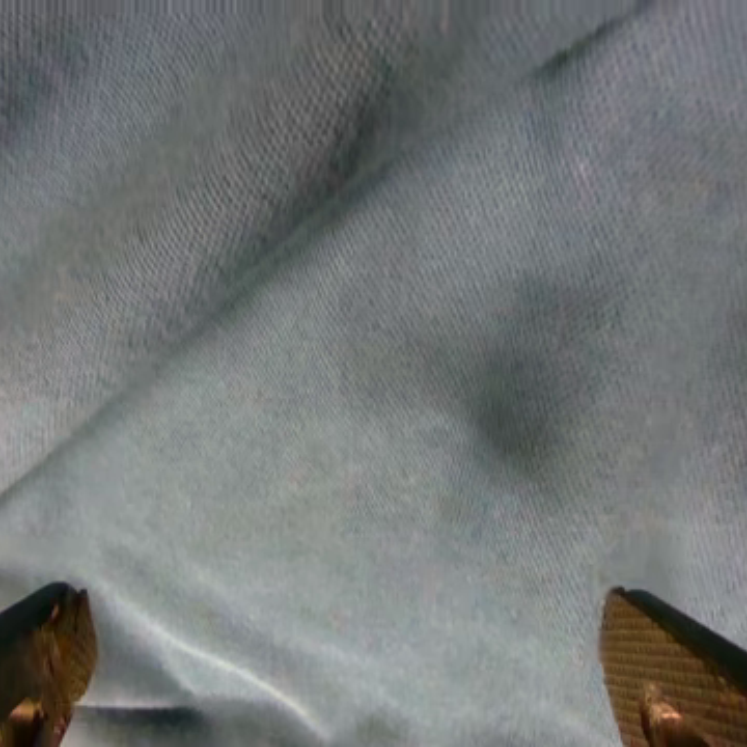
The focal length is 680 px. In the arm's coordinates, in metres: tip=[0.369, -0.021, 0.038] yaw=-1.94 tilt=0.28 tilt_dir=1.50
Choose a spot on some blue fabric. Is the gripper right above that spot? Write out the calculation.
Blue fabric: at (374, 374)
Spot straight below the gripper: (411, 431)
Error right in the image: about -0.008 m
Error up in the image: about 0.012 m
Image right, in the arm's axes = (cos(yaw), sin(yaw)) = (cos(-1.94), sin(-1.94)) = (-0.361, -0.933)
Image up, in the arm's axes = (-sin(yaw), cos(yaw)) = (0.933, -0.361)
Move = error right * image right + error up * image up = -0.008 * (-0.361, -0.933) + 0.012 * (0.933, -0.361) = (0.014, 0.003) m
New position = tip + move = (0.369, -0.021) + (0.014, 0.003) = (0.383, -0.018) m
Distance to move = sqrt(0.014^2 + 0.003^2) = 0.014 m
Lined up (within 0.02 m)? 0.014 < 0.02, so yes
